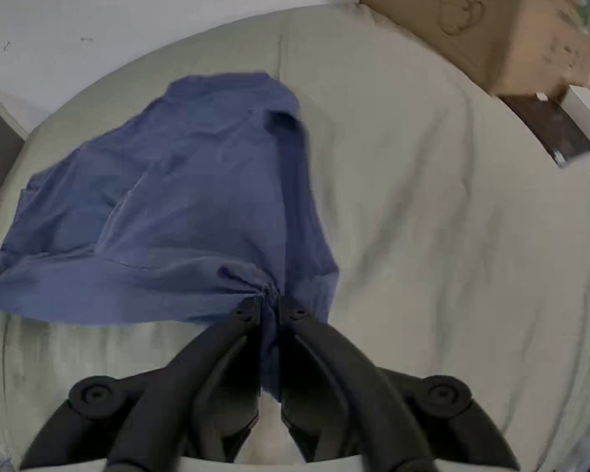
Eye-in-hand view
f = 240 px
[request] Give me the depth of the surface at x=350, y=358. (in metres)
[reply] 0.070 m.
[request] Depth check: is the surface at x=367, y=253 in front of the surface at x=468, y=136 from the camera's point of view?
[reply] Yes.
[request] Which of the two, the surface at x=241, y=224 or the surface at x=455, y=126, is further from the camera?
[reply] The surface at x=455, y=126.
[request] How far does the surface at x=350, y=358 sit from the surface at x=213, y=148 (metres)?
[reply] 0.234 m.
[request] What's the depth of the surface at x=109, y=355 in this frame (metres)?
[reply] 0.175 m.
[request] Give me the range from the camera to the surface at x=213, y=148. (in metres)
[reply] 0.231 m.
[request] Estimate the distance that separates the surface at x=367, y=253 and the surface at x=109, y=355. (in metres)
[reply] 0.272 m.
